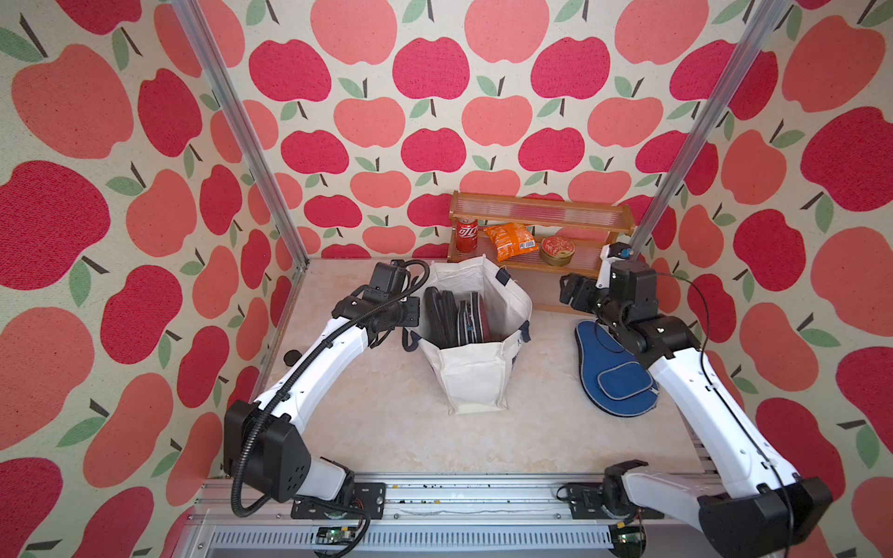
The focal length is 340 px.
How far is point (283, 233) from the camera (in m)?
1.139
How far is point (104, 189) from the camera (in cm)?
54.2
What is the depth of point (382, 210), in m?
1.123
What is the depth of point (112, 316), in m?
0.559
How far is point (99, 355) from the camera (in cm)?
54.0
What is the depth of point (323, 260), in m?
1.267
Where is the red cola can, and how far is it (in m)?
(467, 228), 0.964 m
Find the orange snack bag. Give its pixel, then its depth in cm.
(513, 240), 101.3 cm
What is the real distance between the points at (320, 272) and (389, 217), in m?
0.322
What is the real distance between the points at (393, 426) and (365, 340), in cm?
41.0
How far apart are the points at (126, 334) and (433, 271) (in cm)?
61.6
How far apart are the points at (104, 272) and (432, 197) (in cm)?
78.0
